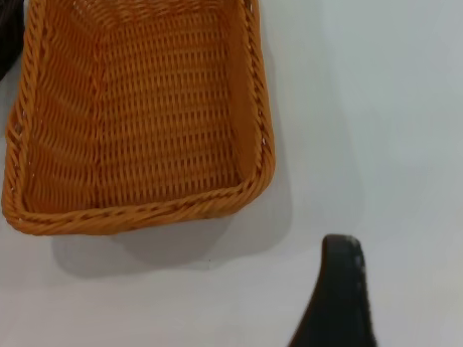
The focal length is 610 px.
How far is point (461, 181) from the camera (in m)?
0.50
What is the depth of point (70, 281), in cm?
48.6
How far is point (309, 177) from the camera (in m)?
0.52
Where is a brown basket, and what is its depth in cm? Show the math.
Position in the image: (139, 128)
Edges: (22, 74), (264, 74)
Size in the image = 264 - 22 = 242 px
Physical size: about 20.1 cm
Distance from the camera = focal length * physical size / size in the image = 610 * 20.1 / 242 = 50.7 cm
